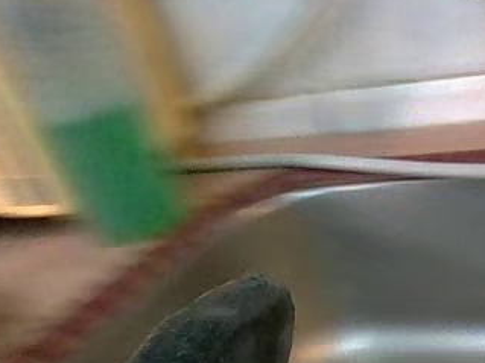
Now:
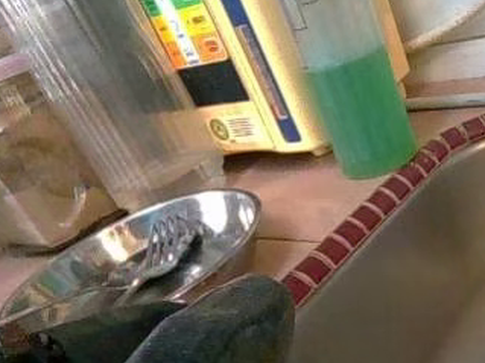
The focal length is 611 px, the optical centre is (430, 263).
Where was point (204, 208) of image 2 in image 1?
out of view
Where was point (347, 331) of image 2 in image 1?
out of view
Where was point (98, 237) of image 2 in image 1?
out of view
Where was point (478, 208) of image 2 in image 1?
[259, 275]
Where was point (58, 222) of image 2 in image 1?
out of view
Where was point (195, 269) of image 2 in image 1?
out of view
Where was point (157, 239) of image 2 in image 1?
out of view
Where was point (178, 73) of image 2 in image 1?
out of view
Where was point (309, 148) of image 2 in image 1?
[57, 211]
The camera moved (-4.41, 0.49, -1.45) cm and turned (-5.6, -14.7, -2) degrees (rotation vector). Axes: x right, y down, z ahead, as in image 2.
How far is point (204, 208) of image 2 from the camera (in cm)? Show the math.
Match in image 1: out of view, so can't triangulate
Depth ≈ 41.1 cm
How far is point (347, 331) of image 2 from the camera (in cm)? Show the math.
Match in image 1: out of view, so can't triangulate
Depth ≈ 37.0 cm
